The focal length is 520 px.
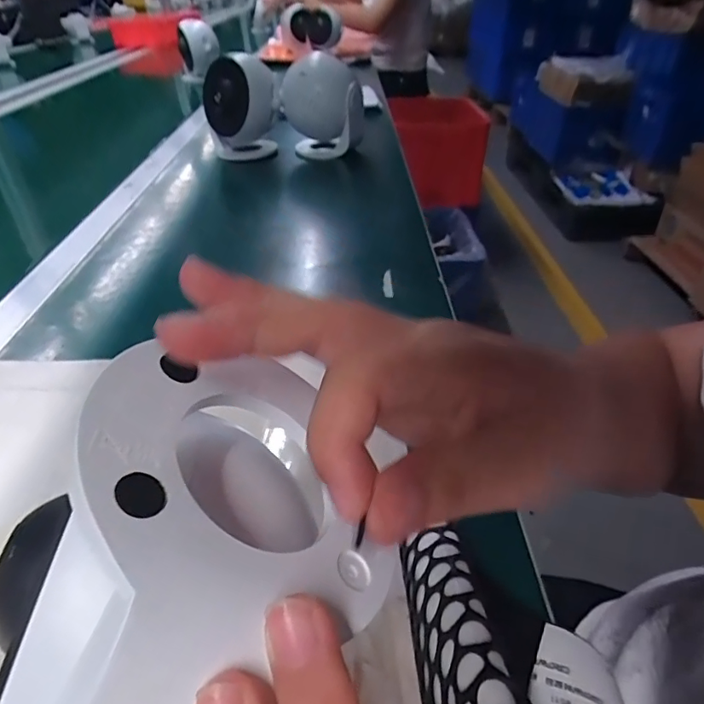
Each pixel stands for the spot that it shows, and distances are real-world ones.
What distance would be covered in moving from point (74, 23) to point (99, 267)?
1837 mm

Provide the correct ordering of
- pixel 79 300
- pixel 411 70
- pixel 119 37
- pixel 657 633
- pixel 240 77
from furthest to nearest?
pixel 411 70 > pixel 119 37 > pixel 240 77 > pixel 79 300 > pixel 657 633

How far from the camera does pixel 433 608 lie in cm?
17.3

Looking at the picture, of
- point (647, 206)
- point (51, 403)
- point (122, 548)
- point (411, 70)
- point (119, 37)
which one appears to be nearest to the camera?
point (122, 548)

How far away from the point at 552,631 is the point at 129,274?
440 mm

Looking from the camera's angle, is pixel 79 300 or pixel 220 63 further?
pixel 220 63

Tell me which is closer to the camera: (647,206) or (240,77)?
(240,77)

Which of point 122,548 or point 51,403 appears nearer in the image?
point 122,548

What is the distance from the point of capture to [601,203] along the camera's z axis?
2.333 meters

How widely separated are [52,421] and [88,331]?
11.4cm

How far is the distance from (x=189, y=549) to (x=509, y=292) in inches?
64.87

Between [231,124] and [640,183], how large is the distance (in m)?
2.150

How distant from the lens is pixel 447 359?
0.144 m

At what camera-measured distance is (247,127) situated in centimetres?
73.0

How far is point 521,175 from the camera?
241.9cm

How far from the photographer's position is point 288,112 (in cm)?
72.7

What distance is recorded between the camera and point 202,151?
29.75 inches

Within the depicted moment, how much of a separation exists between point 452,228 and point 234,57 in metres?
1.076

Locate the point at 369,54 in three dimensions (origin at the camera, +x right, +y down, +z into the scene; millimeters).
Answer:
(62, -1053, 1823)

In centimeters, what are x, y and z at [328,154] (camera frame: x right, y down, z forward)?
(-3.4, -29.0, 75.8)

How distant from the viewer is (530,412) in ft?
0.479

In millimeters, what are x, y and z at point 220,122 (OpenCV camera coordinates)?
(-185, -322, 724)

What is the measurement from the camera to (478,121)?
166.9cm
